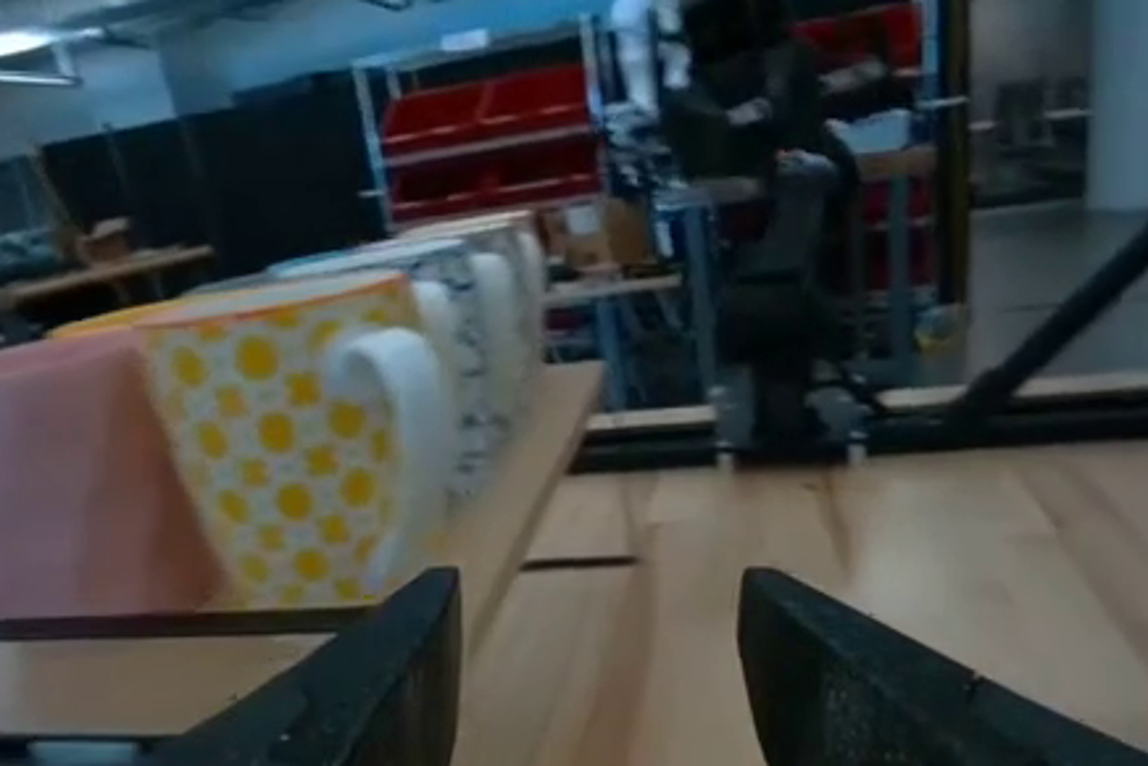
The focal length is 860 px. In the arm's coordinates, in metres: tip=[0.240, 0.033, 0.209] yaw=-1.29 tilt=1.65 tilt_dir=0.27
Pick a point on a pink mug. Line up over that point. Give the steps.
Pink mug: pixel (32, 454)
Where the gripper would land: below the image
Offset right in the image ≈ -0.167 m
Offset up in the image ≈ 0.149 m
Image right, in the arm's axes = (cos(yaw), sin(yaw)) = (cos(-1.29), sin(-1.29)) = (0.277, -0.961)
Image up, in the arm's axes = (-sin(yaw), cos(yaw)) = (0.961, 0.277)
Move = offset right · image right + offset up · image up = -0.167 · (0.277, -0.961) + 0.149 · (0.961, 0.277) = (0.097, 0.202) m
New position = tip + move = (0.240, 0.033) + (0.097, 0.202) = (0.337, 0.235) m
Distance to move = √(0.097² + 0.202²) = 0.224 m
Lined up already (within 0.02 m)? 0.224 ≥ 0.02, so no
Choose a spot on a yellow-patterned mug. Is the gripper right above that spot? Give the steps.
Yellow-patterned mug: pixel (296, 367)
Where the gripper would land: below the image
Offset right in the image ≈ -0.076 m
Offset up in the image ≈ 0.131 m
Image right, in the arm's axes = (cos(yaw), sin(yaw)) = (cos(-1.29), sin(-1.29)) = (0.277, -0.961)
Image up, in the arm's axes = (-sin(yaw), cos(yaw)) = (0.961, 0.277)
Move = offset right · image right + offset up · image up = -0.076 · (0.277, -0.961) + 0.131 · (0.961, 0.277) = (0.105, 0.109) m
New position = tip + move = (0.240, 0.033) + (0.105, 0.109) = (0.345, 0.142) m
Distance to move = √(0.105² + 0.109²) = 0.151 m
Lined up (within 0.02 m)? 0.151 ≥ 0.02, so no
